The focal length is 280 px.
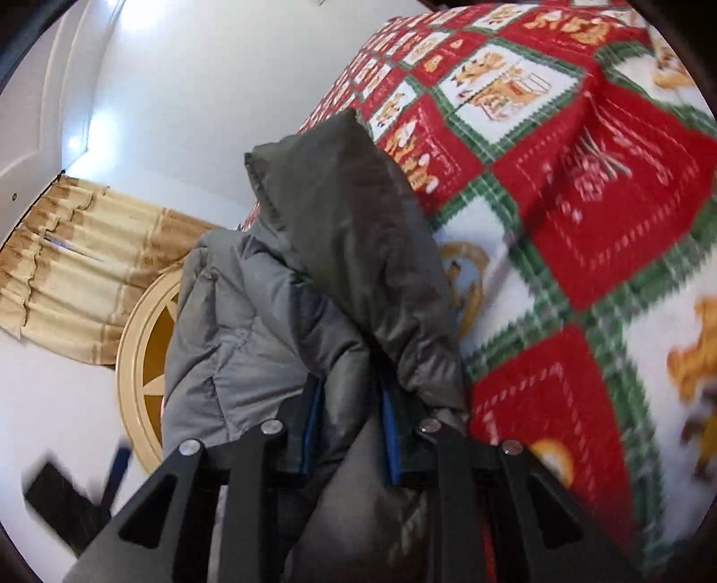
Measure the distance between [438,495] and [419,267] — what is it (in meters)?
0.09

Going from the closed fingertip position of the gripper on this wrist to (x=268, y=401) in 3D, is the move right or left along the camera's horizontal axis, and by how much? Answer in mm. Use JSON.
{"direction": "left", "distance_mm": 38}

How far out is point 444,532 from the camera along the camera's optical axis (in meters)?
0.04

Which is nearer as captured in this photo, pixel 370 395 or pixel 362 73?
pixel 370 395

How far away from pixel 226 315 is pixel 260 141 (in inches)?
93.17

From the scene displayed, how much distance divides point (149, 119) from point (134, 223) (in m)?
1.02

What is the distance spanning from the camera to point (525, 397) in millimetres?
83

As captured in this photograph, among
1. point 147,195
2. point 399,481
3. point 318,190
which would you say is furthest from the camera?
point 147,195

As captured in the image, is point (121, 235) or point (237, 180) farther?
point (237, 180)

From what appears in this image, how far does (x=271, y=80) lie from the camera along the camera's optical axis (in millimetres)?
1495

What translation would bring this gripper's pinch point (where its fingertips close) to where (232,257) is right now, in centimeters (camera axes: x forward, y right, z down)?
(2.1, -7.1, -6.5)

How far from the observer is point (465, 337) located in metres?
0.12

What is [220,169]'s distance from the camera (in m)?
2.10

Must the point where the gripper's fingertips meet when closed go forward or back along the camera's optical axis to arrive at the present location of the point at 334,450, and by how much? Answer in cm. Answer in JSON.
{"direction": "back", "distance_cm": 4.1}

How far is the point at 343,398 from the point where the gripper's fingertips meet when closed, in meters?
0.03

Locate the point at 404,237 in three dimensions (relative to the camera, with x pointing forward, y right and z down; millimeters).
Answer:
(111, 22, -29)

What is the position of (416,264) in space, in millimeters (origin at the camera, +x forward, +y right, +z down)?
(111, 27, -17)

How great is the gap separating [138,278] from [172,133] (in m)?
1.36

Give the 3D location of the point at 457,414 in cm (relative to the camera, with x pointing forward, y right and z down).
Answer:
(9.8, 4.2, 4.3)

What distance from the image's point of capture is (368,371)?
0.347ft

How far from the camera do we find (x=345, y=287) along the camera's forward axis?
108 millimetres

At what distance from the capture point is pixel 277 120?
178.3 centimetres

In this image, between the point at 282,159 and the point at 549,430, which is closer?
the point at 549,430

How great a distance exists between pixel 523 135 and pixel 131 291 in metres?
2.07

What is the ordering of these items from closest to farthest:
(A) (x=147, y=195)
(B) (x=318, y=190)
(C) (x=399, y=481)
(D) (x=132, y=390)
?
1. (C) (x=399, y=481)
2. (B) (x=318, y=190)
3. (D) (x=132, y=390)
4. (A) (x=147, y=195)

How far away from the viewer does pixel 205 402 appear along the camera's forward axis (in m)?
0.12
